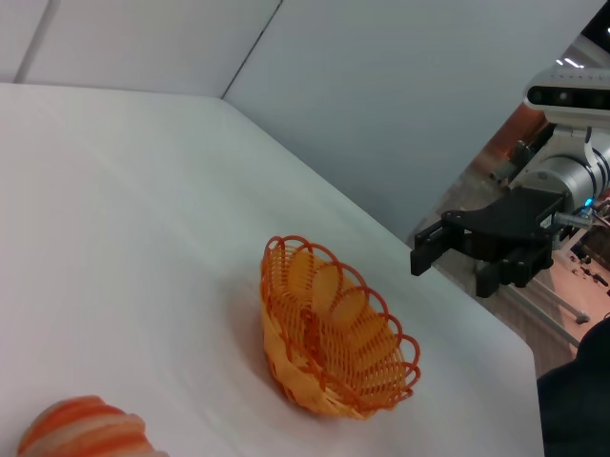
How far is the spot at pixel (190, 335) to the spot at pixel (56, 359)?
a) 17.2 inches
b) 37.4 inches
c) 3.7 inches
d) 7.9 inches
c)
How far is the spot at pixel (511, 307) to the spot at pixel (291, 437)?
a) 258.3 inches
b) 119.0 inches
b)
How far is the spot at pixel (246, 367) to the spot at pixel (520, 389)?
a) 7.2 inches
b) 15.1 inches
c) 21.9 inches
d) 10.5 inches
b)
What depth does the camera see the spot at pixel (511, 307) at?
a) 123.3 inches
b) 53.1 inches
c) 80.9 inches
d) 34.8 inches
a)
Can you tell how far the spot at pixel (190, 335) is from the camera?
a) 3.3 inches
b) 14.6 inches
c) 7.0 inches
b)
